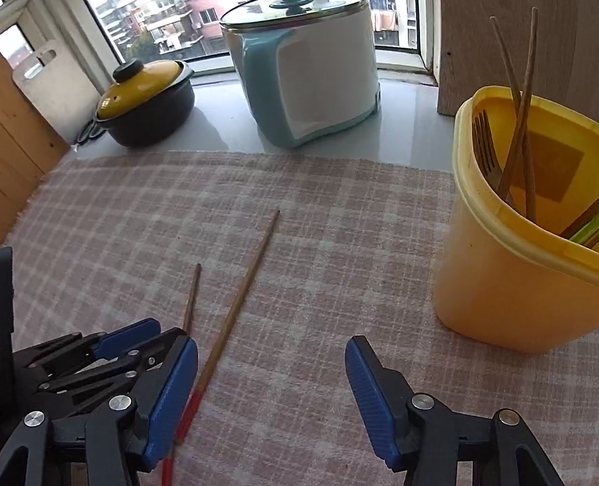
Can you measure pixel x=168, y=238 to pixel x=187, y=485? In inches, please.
Roughly 9.3 inches.
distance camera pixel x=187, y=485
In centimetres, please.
Roughly 16.8 centimetres.
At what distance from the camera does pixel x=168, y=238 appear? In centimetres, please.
Roughly 30.1 centimetres.
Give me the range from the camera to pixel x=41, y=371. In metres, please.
Roughly 0.129 metres.
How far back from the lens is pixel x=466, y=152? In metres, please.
Roughly 0.116 metres.
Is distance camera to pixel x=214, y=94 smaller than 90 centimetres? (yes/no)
Yes.
